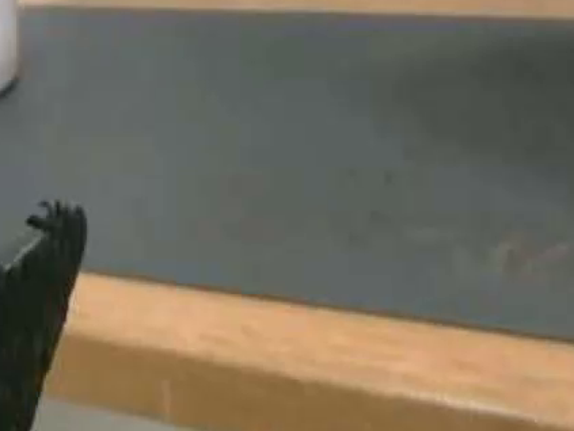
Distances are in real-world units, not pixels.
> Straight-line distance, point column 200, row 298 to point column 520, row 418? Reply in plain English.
I'd say 11.0 cm.
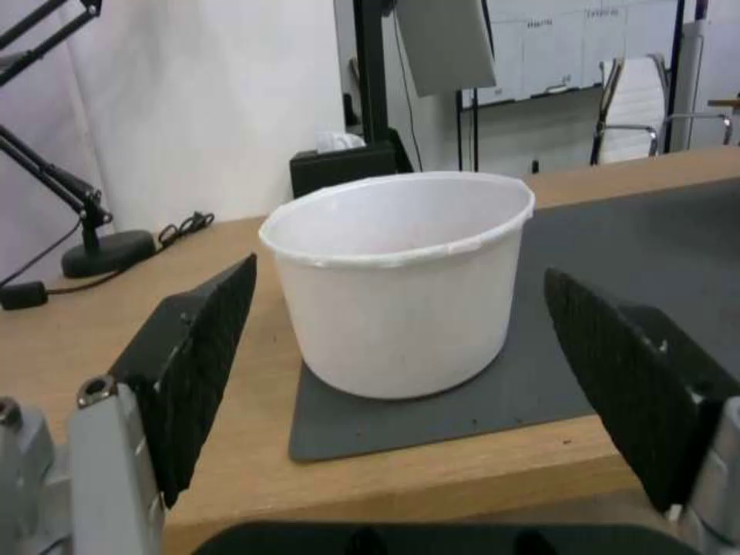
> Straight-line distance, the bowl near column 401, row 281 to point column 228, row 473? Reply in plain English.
I'd say 14.6 cm.
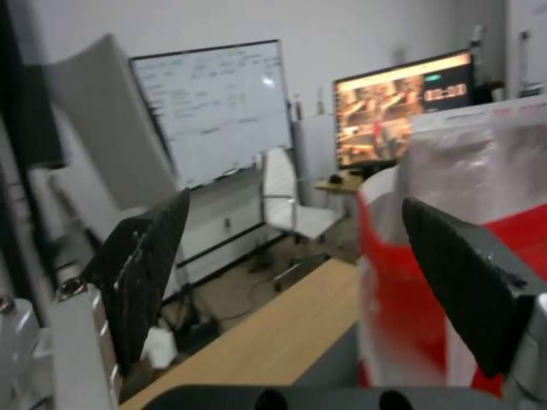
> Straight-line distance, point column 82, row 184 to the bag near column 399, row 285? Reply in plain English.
I'd say 276.0 cm.
